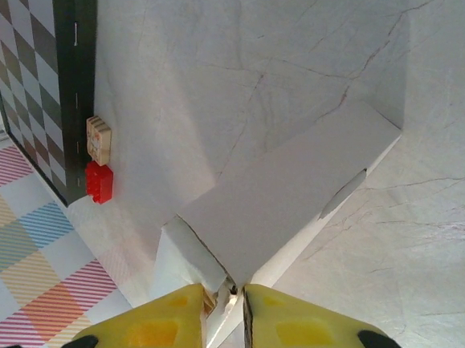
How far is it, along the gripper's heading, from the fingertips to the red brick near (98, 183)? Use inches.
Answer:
12.1 inches more.
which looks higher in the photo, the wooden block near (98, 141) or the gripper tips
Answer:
In the photo, the wooden block near (98, 141) appears higher than the gripper tips.
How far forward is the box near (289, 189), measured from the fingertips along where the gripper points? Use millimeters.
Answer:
The box near (289, 189): 31 millimeters.
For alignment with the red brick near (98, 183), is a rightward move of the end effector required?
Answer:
No.
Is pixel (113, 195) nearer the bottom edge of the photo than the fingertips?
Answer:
No.
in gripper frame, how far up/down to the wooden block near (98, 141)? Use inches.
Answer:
It's 2.0 inches down.
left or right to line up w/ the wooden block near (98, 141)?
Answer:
Easy: left.
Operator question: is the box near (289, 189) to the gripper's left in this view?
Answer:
No.
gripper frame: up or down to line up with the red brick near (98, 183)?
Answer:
Shift down.
